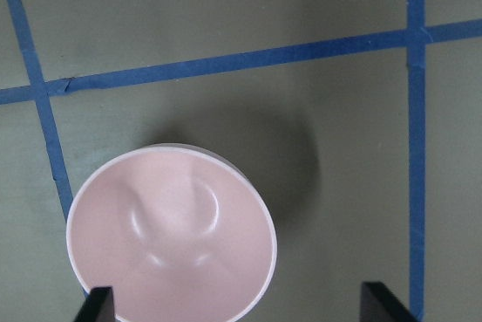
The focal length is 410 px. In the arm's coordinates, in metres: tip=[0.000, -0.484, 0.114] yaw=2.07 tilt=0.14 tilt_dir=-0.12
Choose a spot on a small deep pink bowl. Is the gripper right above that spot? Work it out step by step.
Small deep pink bowl: pixel (171, 227)
Spot straight below the gripper: (237, 209)
Error right in the image ≈ -0.046 m
Error up in the image ≈ -0.022 m
Image right, in the arm's axes = (cos(yaw), sin(yaw)) = (cos(2.07), sin(2.07)) = (-0.479, 0.878)
Image up, in the arm's axes = (-sin(yaw), cos(yaw)) = (-0.878, -0.479)
Move = error right * image right + error up * image up = -0.046 * (-0.479, 0.878) + (-0.022) * (-0.878, -0.479) = (0.041, -0.030) m
Goal = tip + move = (0.000, -0.484) + (0.041, -0.030) = (0.041, -0.514) m
Distance to move = sqrt(0.041^2 + (-0.030)^2) = 0.051 m
Lined up (within 0.02 m)? 0.051 >= 0.02, so no
